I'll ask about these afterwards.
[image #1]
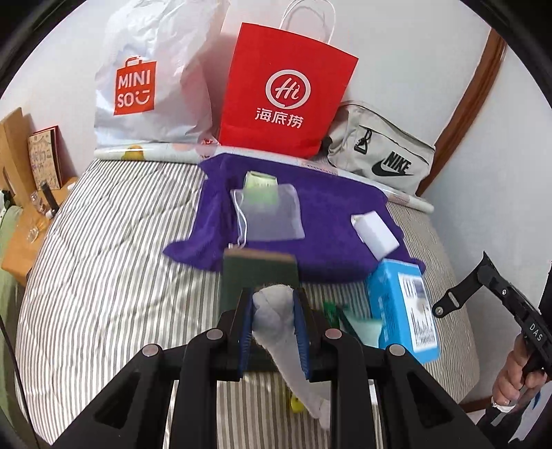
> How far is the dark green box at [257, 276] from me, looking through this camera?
19.9cm.
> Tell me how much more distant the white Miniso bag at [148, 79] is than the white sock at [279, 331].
11.0cm.
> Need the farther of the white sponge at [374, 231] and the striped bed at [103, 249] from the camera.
The white sponge.
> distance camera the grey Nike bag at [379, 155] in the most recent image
42.9cm.
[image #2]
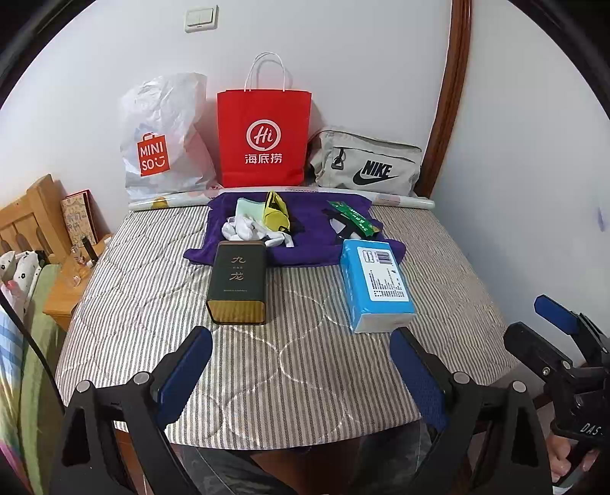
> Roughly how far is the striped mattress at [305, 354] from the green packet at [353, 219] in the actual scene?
29.1cm.
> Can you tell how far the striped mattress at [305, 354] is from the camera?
31.3cm.
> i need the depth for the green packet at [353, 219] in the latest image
47.3cm.
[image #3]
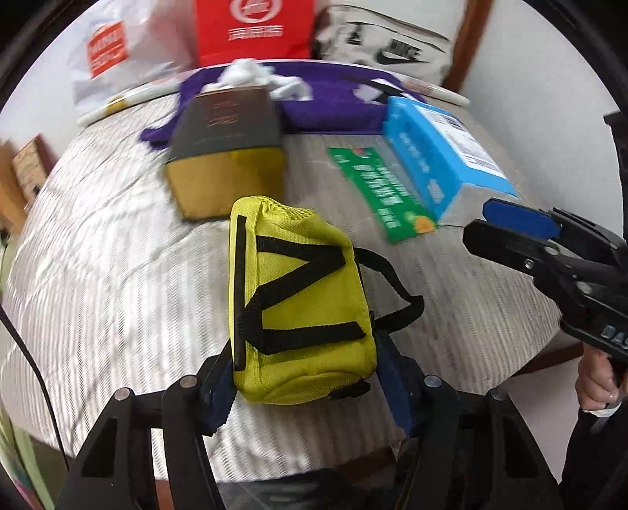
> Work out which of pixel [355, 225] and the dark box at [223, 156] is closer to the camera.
The dark box at [223, 156].
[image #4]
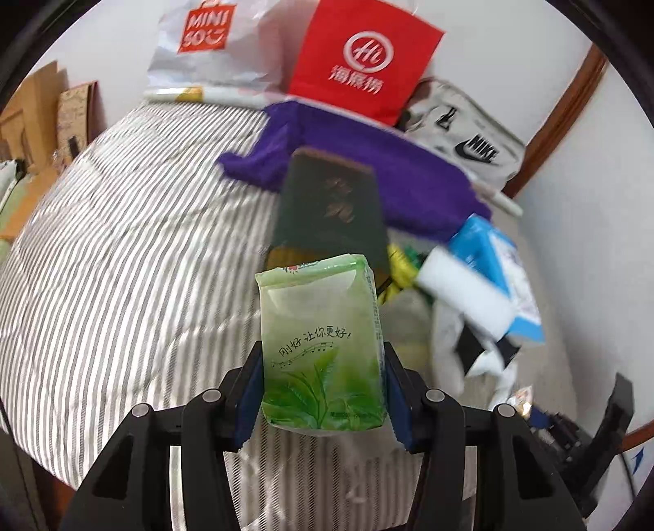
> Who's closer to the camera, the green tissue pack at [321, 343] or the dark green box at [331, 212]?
The green tissue pack.
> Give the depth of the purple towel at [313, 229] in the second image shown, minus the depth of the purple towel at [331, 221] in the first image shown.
14.2cm.
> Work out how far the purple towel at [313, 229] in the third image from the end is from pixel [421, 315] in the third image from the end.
28.8cm.
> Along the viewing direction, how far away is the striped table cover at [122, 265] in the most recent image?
14.9cm.
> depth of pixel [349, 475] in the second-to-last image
10.7cm.
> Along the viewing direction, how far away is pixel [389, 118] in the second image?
62.6cm.
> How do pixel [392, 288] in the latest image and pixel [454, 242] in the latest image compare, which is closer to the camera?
Pixel [392, 288] in the latest image.
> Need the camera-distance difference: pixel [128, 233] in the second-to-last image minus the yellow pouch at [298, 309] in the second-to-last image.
5.0cm.
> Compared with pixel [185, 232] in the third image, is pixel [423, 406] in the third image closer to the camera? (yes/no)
Yes.
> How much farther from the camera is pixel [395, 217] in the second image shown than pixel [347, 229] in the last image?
44.9cm.
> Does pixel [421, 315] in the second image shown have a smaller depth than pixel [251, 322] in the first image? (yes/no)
No.
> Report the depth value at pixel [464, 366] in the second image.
30.6cm.
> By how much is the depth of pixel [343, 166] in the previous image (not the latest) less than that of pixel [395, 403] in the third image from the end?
4.6cm.
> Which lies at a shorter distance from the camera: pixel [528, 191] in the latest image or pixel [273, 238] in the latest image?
Pixel [273, 238] in the latest image.
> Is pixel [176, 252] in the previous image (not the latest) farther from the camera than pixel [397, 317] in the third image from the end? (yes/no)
No.
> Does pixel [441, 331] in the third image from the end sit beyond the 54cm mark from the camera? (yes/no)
No.
